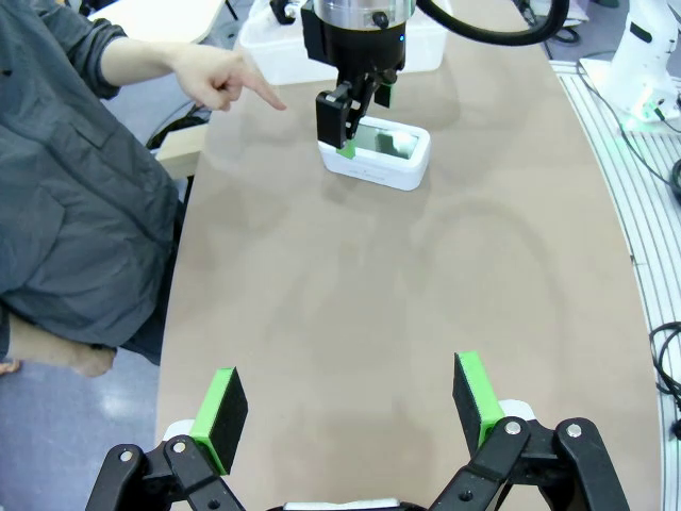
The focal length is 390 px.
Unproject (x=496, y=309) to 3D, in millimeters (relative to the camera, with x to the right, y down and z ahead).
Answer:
(171, 53, 405)

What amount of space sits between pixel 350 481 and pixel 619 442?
303 millimetres

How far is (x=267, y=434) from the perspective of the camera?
15.09 inches

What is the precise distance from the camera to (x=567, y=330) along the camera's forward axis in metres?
0.38

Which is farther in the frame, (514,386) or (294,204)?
(294,204)

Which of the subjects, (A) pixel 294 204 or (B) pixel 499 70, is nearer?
(A) pixel 294 204

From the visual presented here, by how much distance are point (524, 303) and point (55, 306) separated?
1.958 ft

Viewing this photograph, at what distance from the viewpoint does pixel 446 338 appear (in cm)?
40.1

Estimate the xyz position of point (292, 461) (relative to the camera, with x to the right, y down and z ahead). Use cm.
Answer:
(-5.4, 21.1, 36.8)

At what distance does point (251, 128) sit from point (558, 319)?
0.51m

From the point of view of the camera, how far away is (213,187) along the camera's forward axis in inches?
20.92

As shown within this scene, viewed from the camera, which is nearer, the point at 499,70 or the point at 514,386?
the point at 514,386

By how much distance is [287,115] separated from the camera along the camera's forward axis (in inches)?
22.41

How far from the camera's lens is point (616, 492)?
0.06m

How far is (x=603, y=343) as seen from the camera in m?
0.37

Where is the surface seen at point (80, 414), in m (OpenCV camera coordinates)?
(-1.163, 0.678, 1.337)

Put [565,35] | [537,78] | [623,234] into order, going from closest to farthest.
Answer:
[623,234]
[537,78]
[565,35]

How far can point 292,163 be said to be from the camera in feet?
1.73

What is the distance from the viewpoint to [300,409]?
0.39 meters

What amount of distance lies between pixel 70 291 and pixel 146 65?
321 millimetres

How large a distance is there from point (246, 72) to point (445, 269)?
34.0 cm

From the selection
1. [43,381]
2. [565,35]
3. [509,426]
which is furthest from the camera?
[565,35]

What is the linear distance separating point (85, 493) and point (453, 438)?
170.2cm
